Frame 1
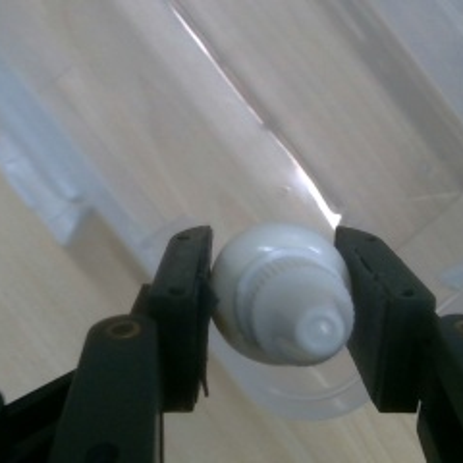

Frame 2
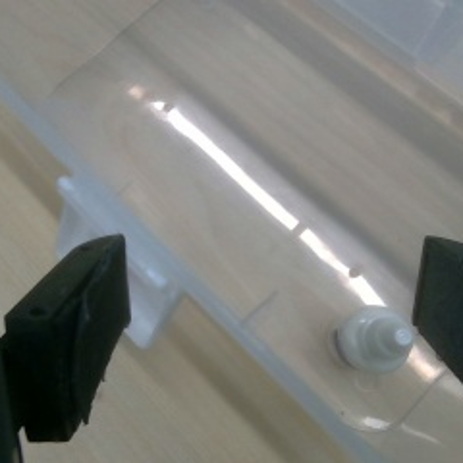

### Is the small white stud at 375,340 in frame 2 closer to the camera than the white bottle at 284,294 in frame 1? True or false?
false

